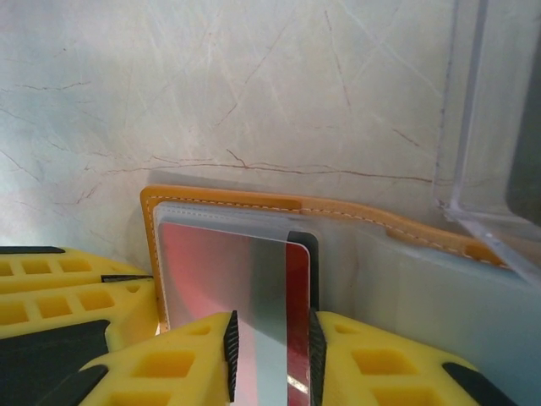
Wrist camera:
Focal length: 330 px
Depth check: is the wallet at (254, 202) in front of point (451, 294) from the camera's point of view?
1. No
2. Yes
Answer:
1.
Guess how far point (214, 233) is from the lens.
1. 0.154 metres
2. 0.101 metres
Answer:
2.
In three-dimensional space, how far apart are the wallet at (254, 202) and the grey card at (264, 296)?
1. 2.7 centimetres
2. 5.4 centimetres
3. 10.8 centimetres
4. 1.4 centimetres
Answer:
1.
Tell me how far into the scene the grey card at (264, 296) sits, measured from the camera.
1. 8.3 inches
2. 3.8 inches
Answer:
2.
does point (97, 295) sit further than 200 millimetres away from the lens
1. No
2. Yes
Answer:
1.
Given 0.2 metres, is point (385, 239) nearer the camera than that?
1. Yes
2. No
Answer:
1.
